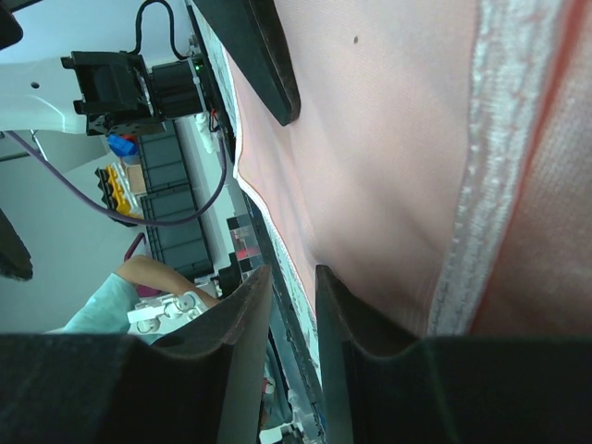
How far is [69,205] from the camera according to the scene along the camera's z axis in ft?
8.44

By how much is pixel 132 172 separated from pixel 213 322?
2714mm

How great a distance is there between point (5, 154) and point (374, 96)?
337.7 centimetres

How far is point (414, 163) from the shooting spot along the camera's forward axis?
0.205ft

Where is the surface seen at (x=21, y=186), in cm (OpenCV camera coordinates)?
(-197.0, -28.4, 257.6)

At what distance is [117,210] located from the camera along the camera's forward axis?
2.51m

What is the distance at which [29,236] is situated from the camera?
2481mm

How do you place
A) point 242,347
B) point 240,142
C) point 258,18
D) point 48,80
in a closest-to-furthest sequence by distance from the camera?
point 242,347 < point 258,18 < point 240,142 < point 48,80

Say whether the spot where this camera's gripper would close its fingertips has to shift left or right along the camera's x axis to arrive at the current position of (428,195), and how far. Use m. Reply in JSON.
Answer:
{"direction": "right", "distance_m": 0.024}

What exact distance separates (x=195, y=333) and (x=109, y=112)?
1.189 ft

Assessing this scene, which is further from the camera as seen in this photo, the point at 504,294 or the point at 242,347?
the point at 242,347

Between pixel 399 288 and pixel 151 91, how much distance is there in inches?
15.86

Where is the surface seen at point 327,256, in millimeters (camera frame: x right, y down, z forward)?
(12, 11, 135)

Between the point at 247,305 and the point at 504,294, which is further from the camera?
the point at 247,305

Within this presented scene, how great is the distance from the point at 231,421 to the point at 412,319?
4.5 cm

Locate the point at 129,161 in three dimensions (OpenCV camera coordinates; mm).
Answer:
(-1187, -461, 2578)

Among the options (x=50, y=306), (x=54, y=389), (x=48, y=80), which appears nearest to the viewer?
(x=54, y=389)

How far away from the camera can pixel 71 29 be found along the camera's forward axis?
2.053ft

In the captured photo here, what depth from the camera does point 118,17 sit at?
0.64 meters

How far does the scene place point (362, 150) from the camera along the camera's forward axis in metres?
0.08

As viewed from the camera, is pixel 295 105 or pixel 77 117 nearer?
pixel 295 105

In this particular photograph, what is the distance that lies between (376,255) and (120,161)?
283.2cm

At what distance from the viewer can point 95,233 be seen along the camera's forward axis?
2533 mm

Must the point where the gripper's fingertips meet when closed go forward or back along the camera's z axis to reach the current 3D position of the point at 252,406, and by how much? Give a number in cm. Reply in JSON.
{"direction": "back", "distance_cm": 5.5}

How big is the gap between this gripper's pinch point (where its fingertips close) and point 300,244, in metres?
0.03

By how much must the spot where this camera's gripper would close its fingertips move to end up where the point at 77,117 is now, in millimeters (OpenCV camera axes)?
(-220, -129, 214)

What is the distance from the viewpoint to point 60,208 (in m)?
2.56
